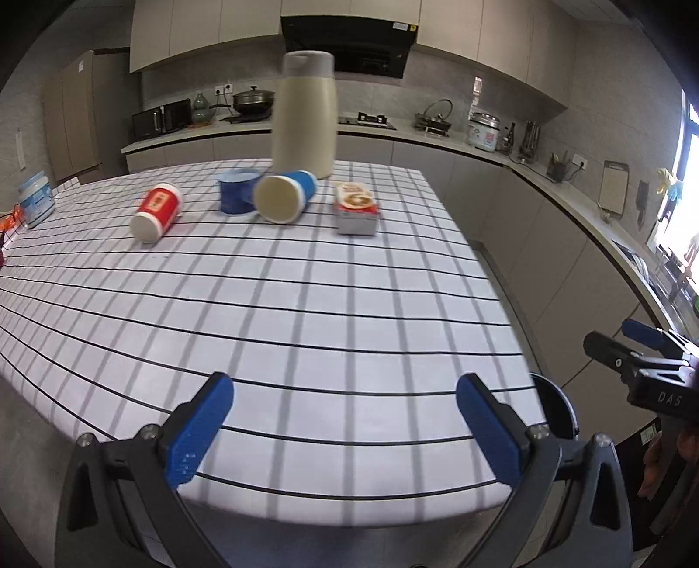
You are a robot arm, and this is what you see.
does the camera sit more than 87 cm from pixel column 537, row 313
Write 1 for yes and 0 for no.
1
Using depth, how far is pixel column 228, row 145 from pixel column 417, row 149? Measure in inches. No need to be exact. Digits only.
49
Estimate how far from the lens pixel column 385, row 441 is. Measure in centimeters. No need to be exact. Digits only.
16
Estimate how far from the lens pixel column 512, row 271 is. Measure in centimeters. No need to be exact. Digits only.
151
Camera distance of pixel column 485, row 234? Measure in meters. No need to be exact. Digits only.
1.84
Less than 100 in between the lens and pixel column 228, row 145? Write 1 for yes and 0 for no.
1
